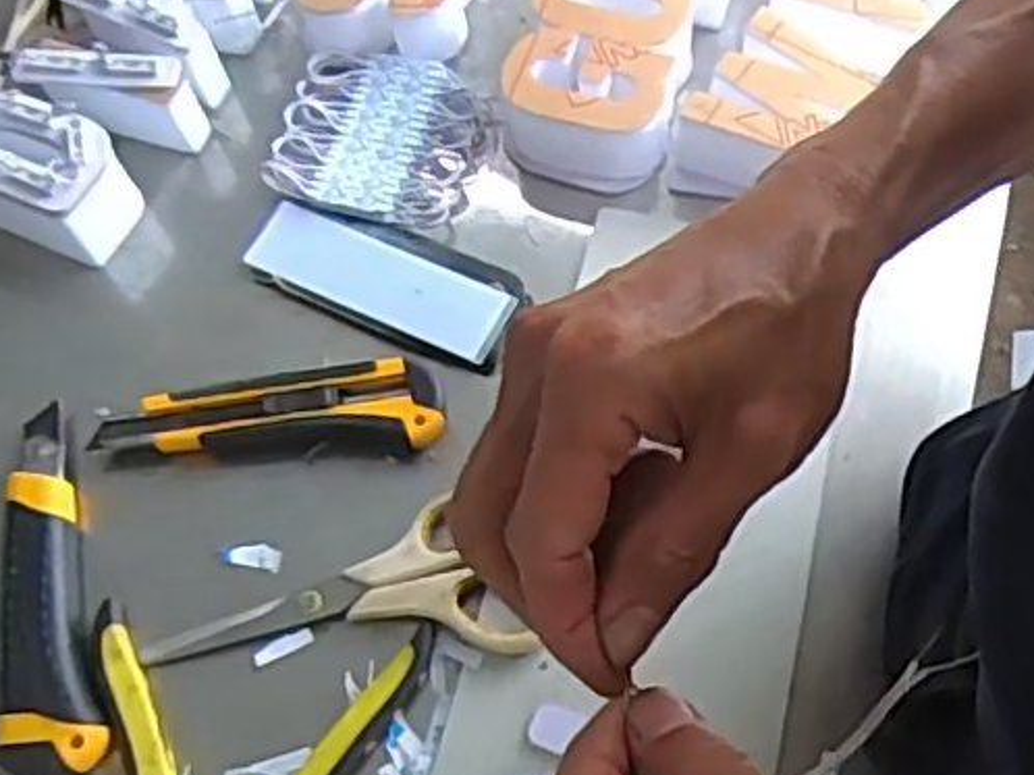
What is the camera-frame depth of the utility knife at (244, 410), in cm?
54.6
